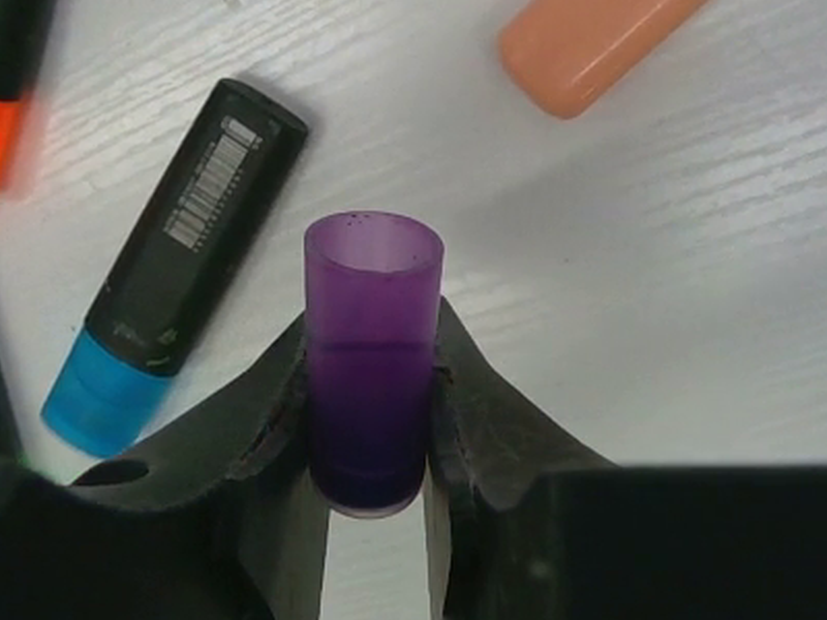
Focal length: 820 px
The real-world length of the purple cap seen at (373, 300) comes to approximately 4 centimeters.
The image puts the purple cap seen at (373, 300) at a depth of 10 centimeters.
